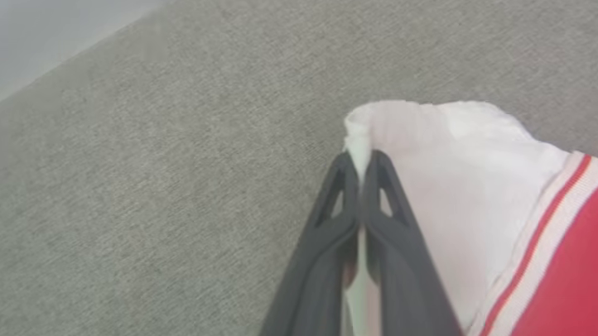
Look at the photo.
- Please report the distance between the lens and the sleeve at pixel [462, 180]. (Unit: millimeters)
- around 175mm
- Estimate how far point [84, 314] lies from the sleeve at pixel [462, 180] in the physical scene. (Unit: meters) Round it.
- around 0.18m
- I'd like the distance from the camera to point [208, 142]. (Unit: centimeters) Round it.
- around 22cm
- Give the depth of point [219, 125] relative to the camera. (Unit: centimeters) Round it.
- around 22cm
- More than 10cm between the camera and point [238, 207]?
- yep
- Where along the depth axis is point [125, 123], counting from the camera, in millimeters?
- around 237mm
